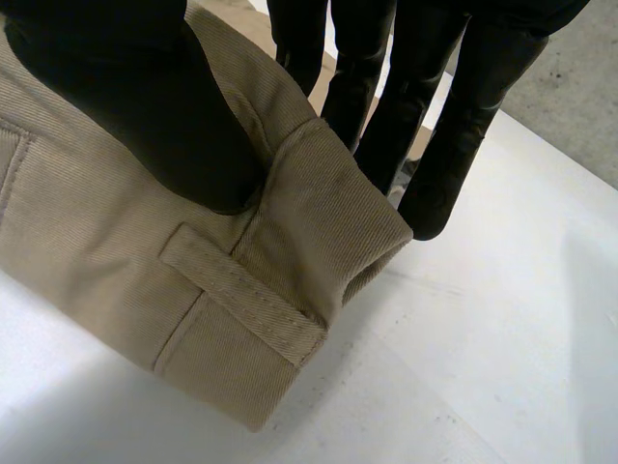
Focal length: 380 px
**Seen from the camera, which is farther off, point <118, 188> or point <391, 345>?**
Point <391, 345>.

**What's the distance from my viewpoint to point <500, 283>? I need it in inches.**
9.9 inches.

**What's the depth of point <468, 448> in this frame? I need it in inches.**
6.3 inches.

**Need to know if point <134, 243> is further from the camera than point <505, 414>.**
No.

